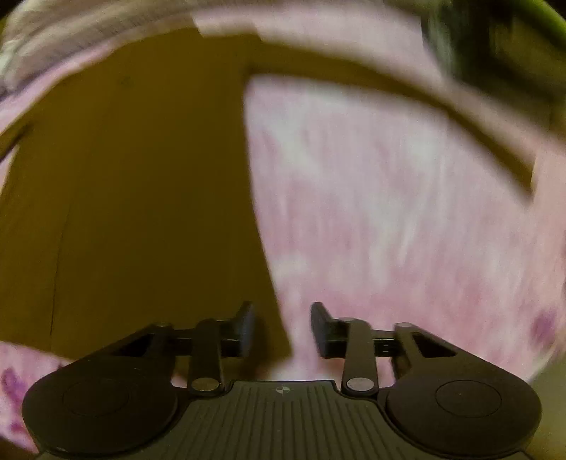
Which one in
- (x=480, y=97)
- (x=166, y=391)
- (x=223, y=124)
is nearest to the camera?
(x=166, y=391)

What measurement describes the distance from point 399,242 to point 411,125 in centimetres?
18.4

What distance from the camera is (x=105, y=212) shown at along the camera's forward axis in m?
0.238

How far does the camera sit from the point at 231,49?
35.5 cm

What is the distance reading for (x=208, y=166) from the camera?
0.853 feet

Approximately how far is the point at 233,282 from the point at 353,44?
47.7cm

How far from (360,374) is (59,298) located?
28.6 cm

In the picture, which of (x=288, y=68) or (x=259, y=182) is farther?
(x=288, y=68)

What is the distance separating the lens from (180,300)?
20.7cm

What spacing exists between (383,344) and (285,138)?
25.3cm

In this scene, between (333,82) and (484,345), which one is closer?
(484,345)

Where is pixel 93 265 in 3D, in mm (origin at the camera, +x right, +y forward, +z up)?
(-185, 216, -20)

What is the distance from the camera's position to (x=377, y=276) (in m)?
0.222

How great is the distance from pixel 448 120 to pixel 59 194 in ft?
1.825

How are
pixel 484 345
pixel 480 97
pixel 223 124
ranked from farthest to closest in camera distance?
pixel 480 97
pixel 223 124
pixel 484 345

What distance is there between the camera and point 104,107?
1.005 ft

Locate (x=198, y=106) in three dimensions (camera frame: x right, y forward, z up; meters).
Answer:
(-0.104, 0.297, 0.178)

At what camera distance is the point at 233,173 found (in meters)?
0.258

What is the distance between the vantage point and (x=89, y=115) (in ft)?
0.988

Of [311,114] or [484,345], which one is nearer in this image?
[484,345]

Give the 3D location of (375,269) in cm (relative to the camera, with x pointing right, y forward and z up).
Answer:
(8.4, 22.4, -2.2)

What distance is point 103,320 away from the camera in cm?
19.7

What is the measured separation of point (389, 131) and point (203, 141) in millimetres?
226
